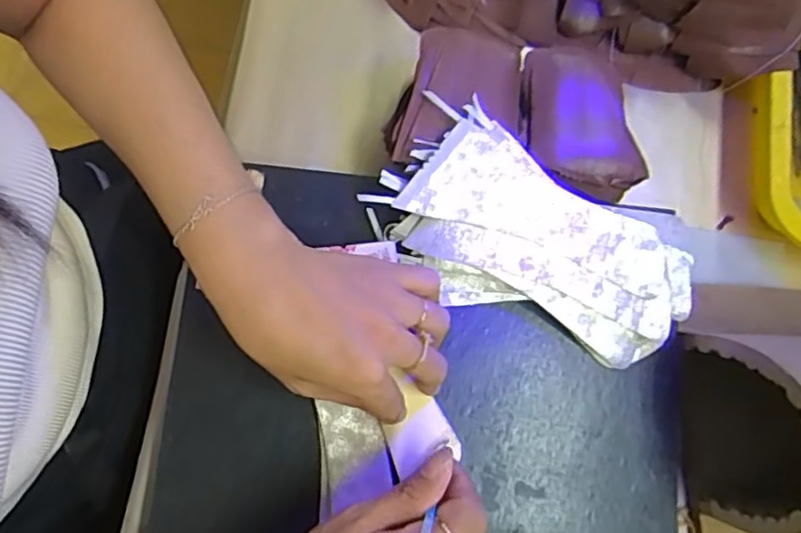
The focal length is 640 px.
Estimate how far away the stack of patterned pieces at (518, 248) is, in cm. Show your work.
Edges: (387, 171), (645, 358)
Physical span: about 18.9 cm
Span in the image = sqrt((645 - 387)^2 + (358 - 171)^2) = 319 px
Depth = focal length * physical span / span in the image = 640 * 18.9 / 319 = 37.9 cm
